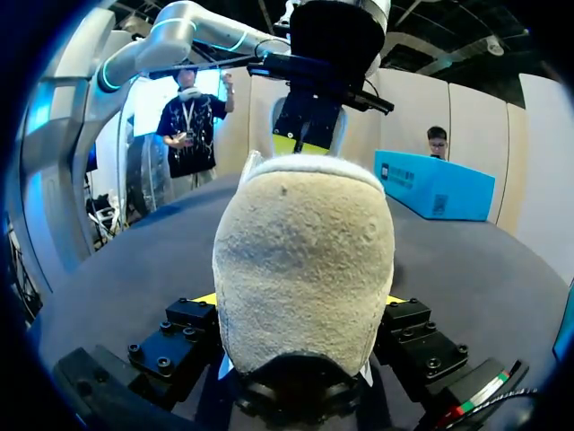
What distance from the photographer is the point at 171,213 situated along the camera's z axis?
35.2 centimetres

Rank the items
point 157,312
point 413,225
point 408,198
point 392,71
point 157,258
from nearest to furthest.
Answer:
point 157,312, point 157,258, point 413,225, point 408,198, point 392,71

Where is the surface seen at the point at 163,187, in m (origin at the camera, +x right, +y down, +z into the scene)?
(-1.681, -0.420, 1.879)

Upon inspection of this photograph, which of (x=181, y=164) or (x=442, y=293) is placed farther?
(x=181, y=164)

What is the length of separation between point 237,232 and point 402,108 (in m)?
2.065

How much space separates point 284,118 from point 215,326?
0.147 m

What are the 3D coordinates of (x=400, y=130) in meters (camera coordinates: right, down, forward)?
(1.007, -0.898, 1.527)

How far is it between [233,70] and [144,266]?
2220 millimetres

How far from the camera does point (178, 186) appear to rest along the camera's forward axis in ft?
3.941

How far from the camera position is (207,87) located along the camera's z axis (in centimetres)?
144.2

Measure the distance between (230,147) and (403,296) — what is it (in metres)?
2.081

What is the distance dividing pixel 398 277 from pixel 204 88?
86.98 inches

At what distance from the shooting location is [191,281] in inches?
6.68

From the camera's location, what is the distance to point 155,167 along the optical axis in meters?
1.718

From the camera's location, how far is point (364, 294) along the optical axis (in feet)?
0.194

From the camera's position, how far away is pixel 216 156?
6.037ft

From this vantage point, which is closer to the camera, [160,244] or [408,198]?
[160,244]

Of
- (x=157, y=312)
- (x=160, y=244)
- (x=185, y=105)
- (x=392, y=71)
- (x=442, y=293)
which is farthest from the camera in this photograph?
(x=392, y=71)

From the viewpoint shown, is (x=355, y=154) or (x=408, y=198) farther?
(x=355, y=154)

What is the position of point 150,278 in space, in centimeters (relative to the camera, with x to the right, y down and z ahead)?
(-17.1, 6.6, 16.0)

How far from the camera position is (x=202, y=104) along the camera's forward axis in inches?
41.04

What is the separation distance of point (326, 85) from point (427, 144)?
6.371ft

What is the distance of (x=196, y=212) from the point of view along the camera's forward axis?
362mm
